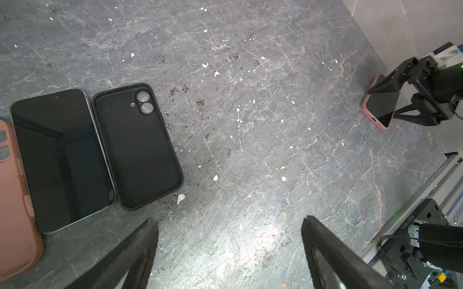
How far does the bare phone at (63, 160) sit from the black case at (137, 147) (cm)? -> 7.6 centimeters.
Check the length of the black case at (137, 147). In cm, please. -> 15.4 centimeters.
